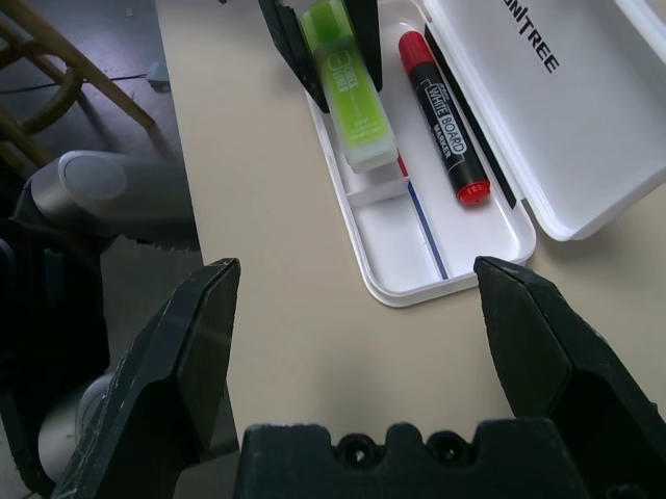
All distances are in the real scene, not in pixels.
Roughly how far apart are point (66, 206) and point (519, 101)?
39.2 centimetres

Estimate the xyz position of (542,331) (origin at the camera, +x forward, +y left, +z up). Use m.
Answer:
(0.085, -0.045, -0.017)

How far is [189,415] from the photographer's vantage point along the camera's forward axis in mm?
83

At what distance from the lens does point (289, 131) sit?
0.263 m

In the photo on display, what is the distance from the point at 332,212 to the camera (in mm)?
237

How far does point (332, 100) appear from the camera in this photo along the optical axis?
213 mm

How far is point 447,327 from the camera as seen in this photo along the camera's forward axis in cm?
20.3

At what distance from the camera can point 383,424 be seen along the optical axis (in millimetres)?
191

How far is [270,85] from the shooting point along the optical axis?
28.0 cm

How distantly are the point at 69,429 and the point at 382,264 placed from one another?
0.274 m

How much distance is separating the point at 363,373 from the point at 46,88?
1.554 meters

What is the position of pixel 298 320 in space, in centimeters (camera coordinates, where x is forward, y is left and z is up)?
(21.5, 1.5, -3.8)

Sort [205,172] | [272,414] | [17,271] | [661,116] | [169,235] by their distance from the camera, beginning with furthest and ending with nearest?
[169,235]
[17,271]
[205,172]
[272,414]
[661,116]

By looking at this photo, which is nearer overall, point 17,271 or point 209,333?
point 209,333

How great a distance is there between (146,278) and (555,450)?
106.4 cm

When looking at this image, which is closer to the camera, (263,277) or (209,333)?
(209,333)

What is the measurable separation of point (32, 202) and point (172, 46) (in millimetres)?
211

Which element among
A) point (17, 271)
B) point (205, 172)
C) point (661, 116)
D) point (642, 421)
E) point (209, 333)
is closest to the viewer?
point (642, 421)

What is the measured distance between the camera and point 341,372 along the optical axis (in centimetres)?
20.2

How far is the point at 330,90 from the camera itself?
0.702ft

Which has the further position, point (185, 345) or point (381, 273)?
point (381, 273)

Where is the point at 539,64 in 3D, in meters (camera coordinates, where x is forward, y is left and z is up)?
(0.188, -0.098, 0.085)

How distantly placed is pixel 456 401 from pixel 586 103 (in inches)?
5.55
